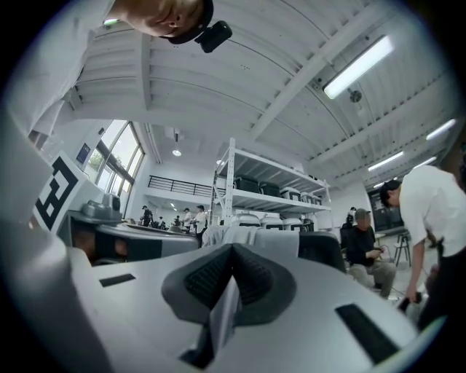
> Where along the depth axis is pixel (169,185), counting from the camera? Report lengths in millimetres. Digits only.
6665
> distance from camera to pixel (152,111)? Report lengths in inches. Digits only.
52.1
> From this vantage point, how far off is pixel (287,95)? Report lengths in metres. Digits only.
1.131
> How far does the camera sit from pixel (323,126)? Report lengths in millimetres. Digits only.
1628
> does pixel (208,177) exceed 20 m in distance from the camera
nope
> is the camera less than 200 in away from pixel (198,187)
nope
